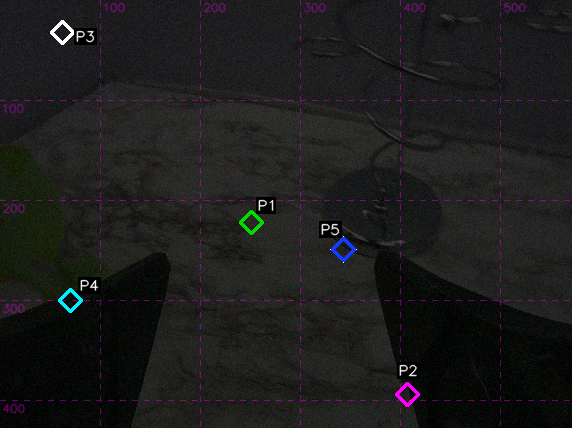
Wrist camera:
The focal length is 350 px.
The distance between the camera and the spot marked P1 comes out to 45.8 cm.
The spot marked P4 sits 9.2 cm from the camera.
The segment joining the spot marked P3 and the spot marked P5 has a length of 72.2 cm.
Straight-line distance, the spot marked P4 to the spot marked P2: 29.8 cm.
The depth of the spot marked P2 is 30.4 cm.
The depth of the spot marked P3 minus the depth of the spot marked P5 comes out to 28.6 cm.
